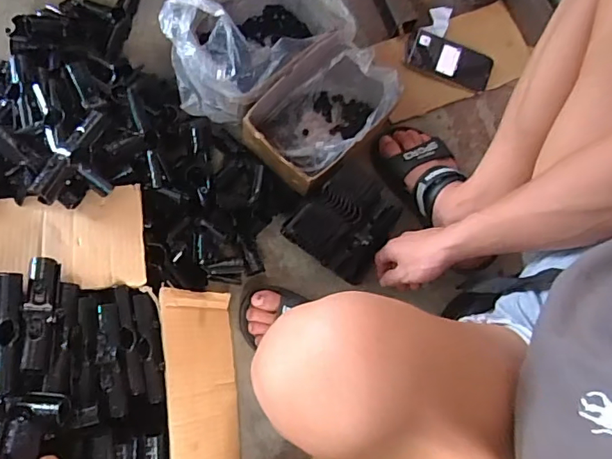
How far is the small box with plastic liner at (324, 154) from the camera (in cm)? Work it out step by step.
Endpoints: (371, 50), (264, 163)
Real span: about 23.4 cm
Span in the image = sqrt((371 - 264)^2 + (163 - 50)^2) = 156 px
Focal length: about 510 px
Depth = focal length * real span / span in the image = 510 * 23.4 / 156 = 76.5 cm
